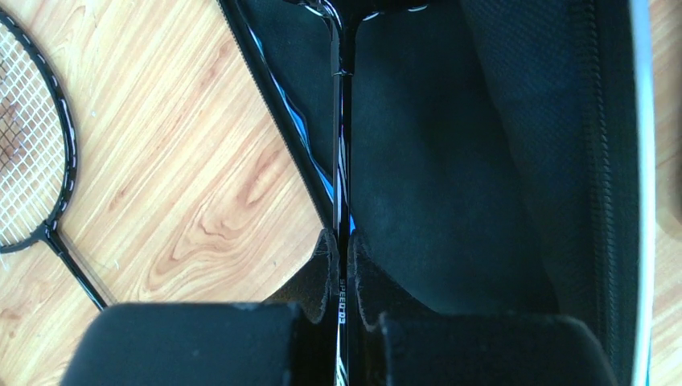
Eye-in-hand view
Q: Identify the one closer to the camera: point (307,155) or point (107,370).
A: Point (107,370)
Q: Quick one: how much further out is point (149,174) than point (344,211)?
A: 141 mm
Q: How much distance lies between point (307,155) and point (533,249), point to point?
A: 151 mm
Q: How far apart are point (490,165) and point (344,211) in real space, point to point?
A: 116 mm
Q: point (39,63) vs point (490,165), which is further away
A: Point (39,63)
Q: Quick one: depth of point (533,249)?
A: 206 mm
